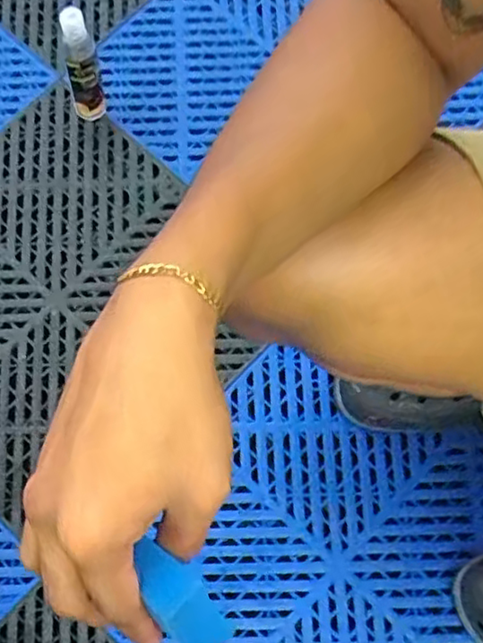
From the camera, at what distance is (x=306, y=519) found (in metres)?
0.64

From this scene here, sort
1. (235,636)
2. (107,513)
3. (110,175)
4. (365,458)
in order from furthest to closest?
(110,175)
(365,458)
(235,636)
(107,513)

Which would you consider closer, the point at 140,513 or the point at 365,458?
the point at 140,513

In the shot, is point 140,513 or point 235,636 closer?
point 140,513

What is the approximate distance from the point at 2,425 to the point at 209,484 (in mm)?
457

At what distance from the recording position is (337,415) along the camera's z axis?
0.68m

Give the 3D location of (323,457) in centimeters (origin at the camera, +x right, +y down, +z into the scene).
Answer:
(8.3, 14.0, 66.7)

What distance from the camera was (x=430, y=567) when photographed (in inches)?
25.02

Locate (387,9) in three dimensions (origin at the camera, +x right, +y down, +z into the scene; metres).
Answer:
(0.068, -0.147, 0.343)

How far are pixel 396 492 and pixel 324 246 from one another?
388mm

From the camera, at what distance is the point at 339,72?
329 mm

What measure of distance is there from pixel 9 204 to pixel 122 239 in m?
0.13

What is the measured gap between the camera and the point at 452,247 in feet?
1.23

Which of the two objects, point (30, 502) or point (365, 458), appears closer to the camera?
point (30, 502)

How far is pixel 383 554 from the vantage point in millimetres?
635

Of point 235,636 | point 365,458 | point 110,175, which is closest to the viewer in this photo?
point 235,636

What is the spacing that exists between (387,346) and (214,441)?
167 mm

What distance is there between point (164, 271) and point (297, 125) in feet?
0.34

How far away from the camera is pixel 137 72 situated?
0.81m

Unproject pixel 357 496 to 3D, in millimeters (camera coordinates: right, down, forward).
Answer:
(116, 177, 654)

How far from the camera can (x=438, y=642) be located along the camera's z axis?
1.993 feet

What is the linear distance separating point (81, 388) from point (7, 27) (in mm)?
717

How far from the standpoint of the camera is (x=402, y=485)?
0.66 meters
